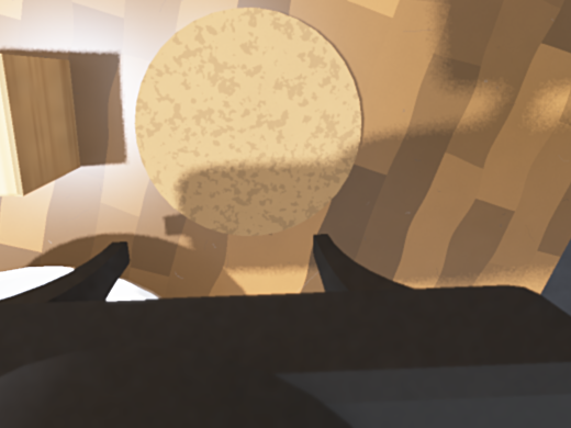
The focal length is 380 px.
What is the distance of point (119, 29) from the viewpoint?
0.474ft

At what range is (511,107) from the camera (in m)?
0.168

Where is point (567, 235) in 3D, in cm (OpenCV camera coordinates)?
(13.3, 1.0, 19.1)

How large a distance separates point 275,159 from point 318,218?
1.43 inches

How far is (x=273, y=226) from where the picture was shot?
175 mm

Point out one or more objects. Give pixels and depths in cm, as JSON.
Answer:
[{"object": "coaster", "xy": [247, 121], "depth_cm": 15.7}]

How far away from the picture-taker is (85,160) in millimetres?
162

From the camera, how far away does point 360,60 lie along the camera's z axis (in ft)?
0.512

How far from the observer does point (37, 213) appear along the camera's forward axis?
0.168 meters

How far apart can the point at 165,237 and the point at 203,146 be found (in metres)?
0.049

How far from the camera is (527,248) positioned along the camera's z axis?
192 millimetres

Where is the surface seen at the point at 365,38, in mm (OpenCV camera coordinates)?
(32, -72, 153)

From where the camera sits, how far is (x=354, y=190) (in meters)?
0.176

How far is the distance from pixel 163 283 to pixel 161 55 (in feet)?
0.349
